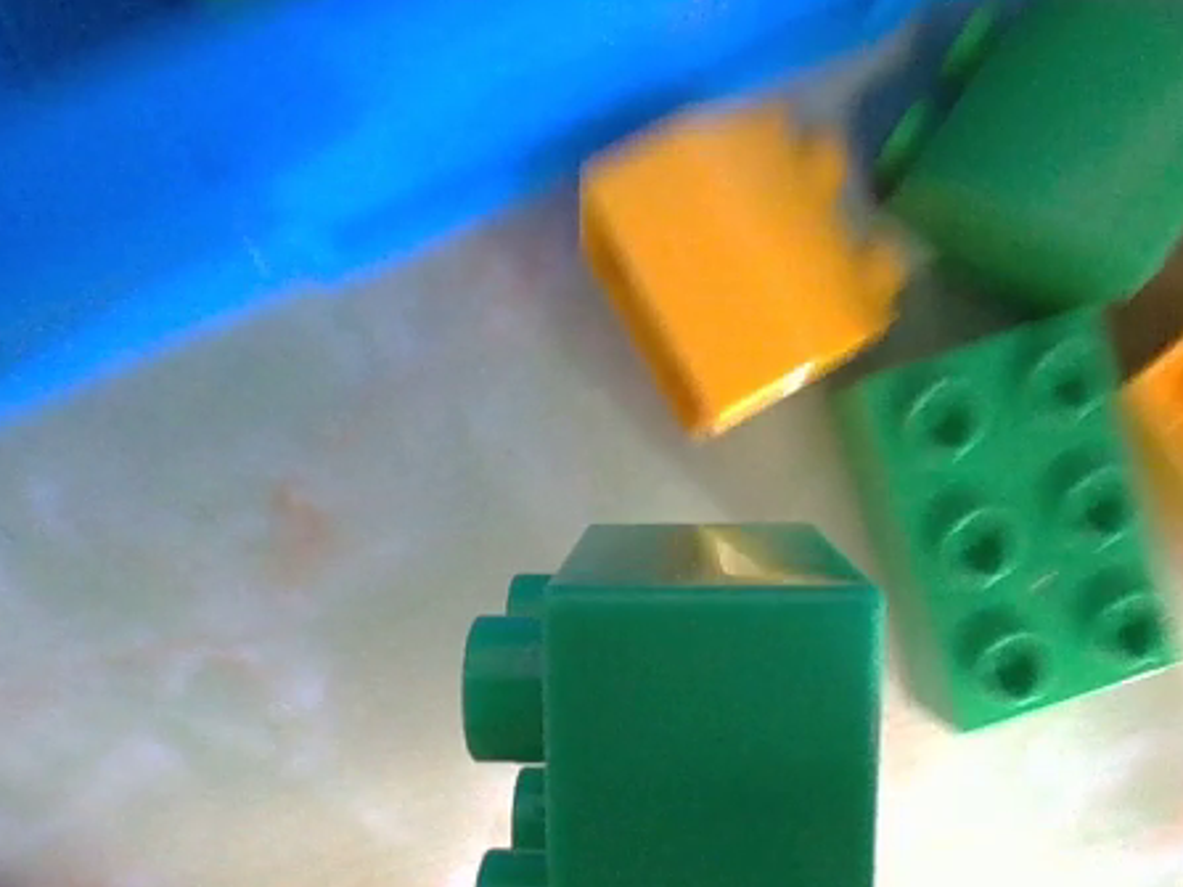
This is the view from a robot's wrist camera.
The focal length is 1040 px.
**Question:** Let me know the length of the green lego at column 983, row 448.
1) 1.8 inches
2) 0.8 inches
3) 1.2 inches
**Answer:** 1) 1.8 inches

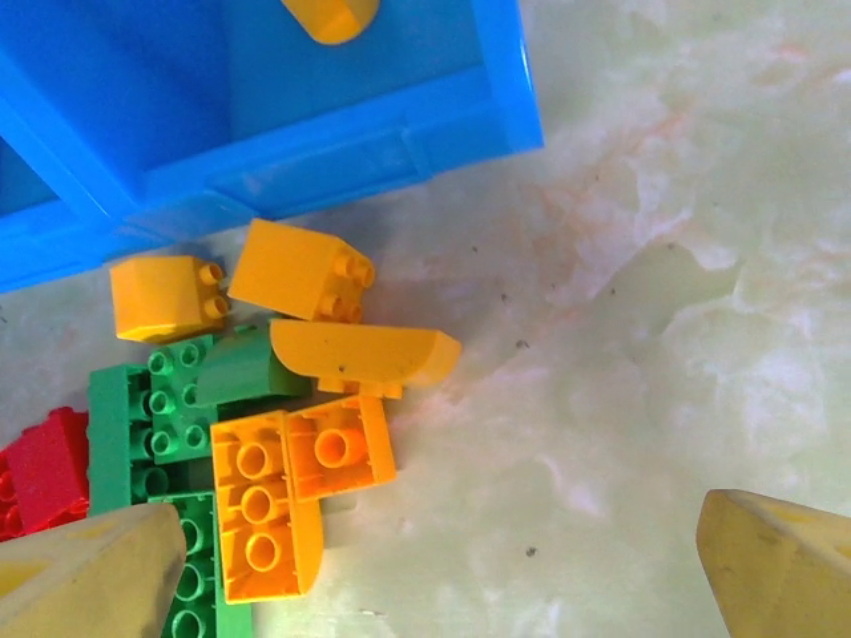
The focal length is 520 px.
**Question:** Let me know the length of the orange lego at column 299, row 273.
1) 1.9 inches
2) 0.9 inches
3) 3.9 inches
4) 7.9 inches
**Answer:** 1) 1.9 inches

